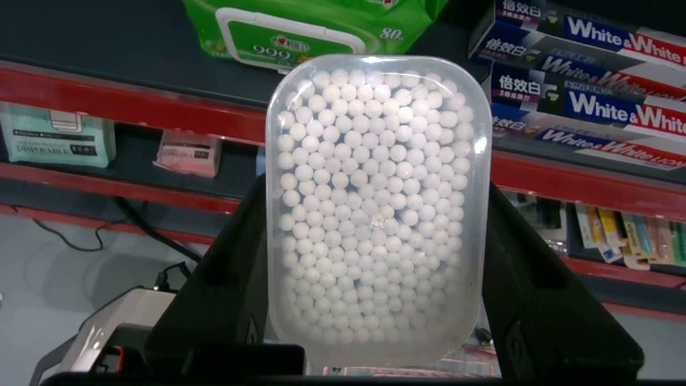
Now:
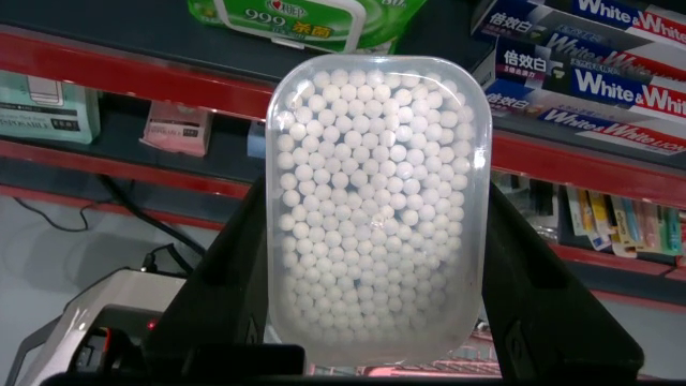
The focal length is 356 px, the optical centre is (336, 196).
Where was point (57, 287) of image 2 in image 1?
[73, 306]
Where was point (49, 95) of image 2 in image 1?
[69, 123]
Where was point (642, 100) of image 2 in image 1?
[636, 119]
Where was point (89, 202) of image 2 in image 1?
[104, 222]
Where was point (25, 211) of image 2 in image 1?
[43, 232]
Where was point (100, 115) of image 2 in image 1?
[116, 140]
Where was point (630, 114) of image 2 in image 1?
[626, 132]
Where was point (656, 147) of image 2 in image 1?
[655, 163]
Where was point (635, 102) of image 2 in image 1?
[629, 121]
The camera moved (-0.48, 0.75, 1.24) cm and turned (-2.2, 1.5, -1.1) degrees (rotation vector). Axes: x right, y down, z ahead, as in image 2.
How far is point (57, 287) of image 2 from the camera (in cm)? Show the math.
In image 1: (73, 306)
Lens distortion: small
Corrected for the turn = (73, 306) rotated by (2.2, -1.5, 1.1) degrees = (59, 288)
Disparity in x = 59 − 57 = 2 px, too small to triangulate
Estimated depth ≈ 120.9 cm
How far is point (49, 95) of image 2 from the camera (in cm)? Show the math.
In image 1: (69, 123)
Lens distortion: small
Corrected for the turn = (69, 123) rotated by (2.2, -1.5, 1.1) degrees = (53, 102)
Disparity in y = 102 − 95 = 7 px, too small to triangulate
Estimated depth ≈ 63.1 cm
